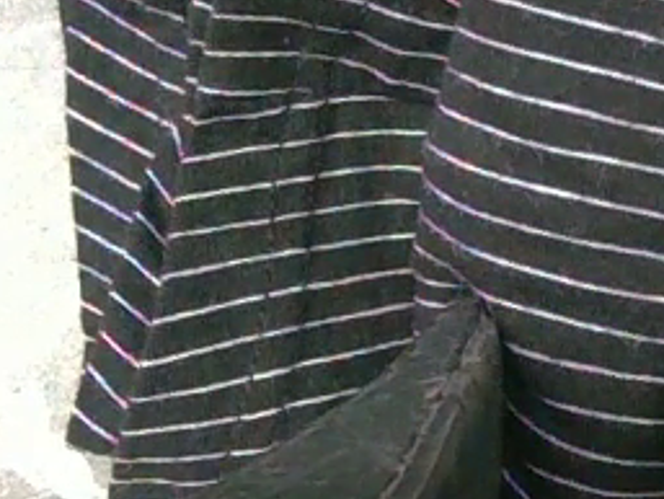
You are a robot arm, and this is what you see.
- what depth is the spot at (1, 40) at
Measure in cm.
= 18.4
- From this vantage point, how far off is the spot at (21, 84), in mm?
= 183
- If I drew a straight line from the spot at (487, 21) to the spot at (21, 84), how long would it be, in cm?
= 8.2
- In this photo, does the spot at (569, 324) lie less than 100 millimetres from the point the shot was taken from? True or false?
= false
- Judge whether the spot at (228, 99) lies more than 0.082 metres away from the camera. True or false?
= true
